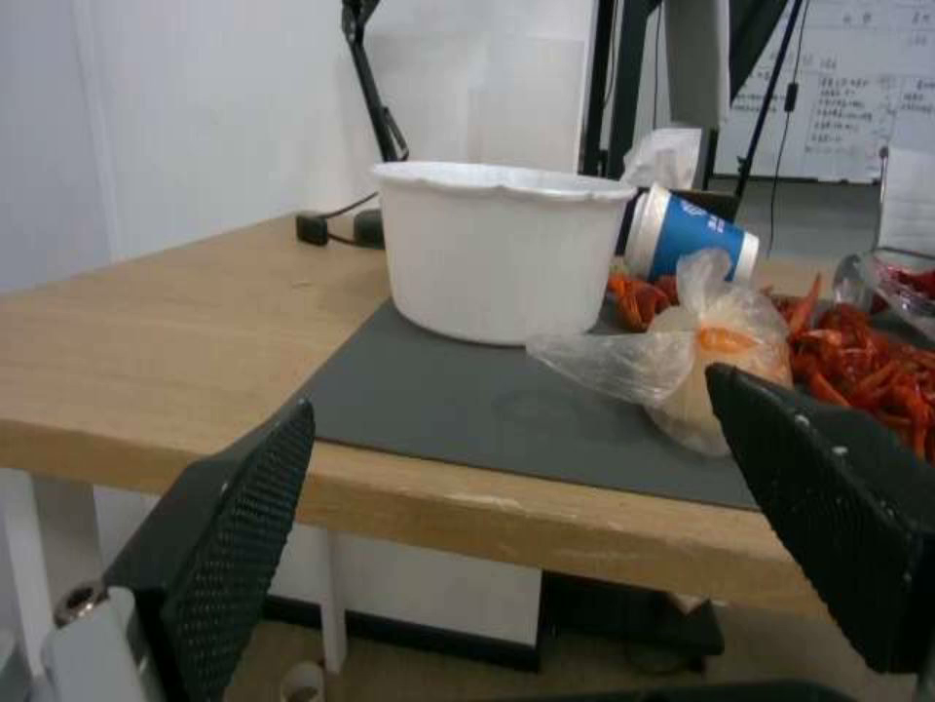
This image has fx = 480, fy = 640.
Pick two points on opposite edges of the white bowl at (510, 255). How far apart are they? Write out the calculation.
Real size ≈ 18.1 cm
Edges: (385, 244), (610, 265)
Size in the image = √((610 - 385)² + (265 - 244)²) = 226 px
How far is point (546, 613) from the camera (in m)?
1.159
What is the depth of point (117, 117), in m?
0.898
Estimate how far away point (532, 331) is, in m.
0.365
